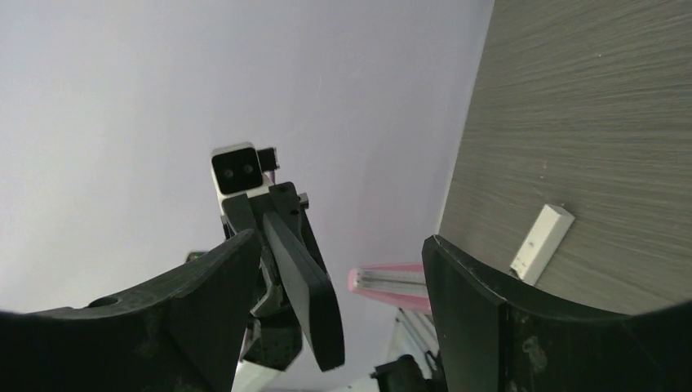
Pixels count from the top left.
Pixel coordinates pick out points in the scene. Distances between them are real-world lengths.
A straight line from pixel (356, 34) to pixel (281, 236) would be 0.621 m long.
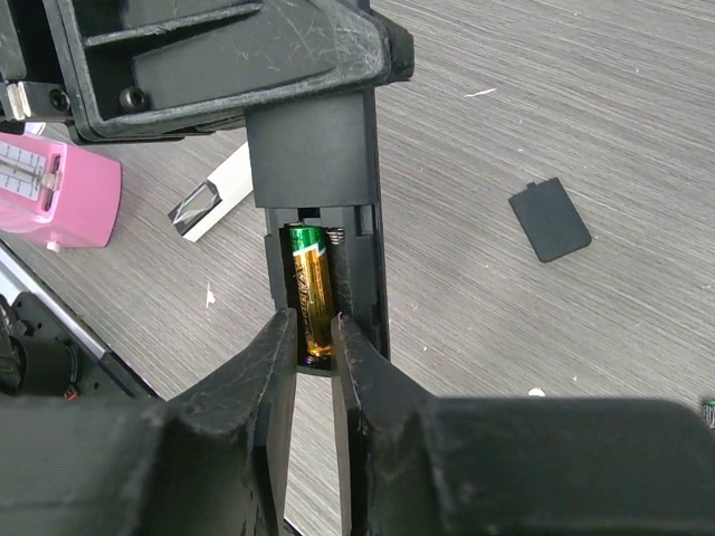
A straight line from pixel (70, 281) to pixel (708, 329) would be 0.549 m long.
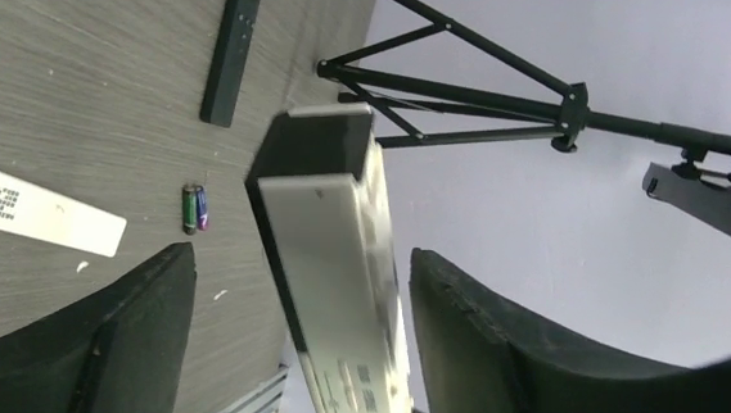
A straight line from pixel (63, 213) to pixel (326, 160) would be 0.279 m long.
